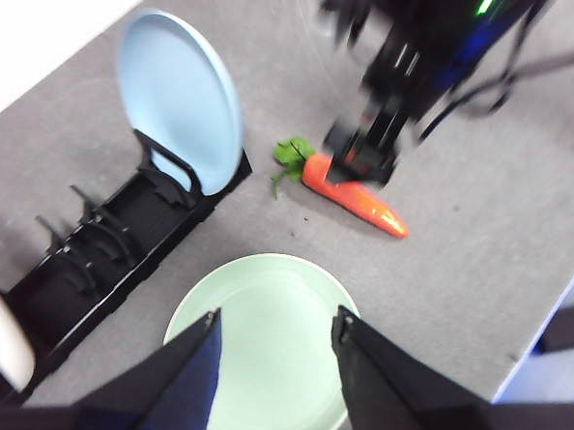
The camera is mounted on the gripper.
### The carrot seen at (358,198) sideways from the fingers: how far?
8.8 cm to the right

### how far to the green plate seen at (272,396) from the fingertips
31.4 cm

### If the gripper moves 50 cm in the direction it points, is it still short of the carrot seen at (358,198), or not? Reply YES or NO.
NO

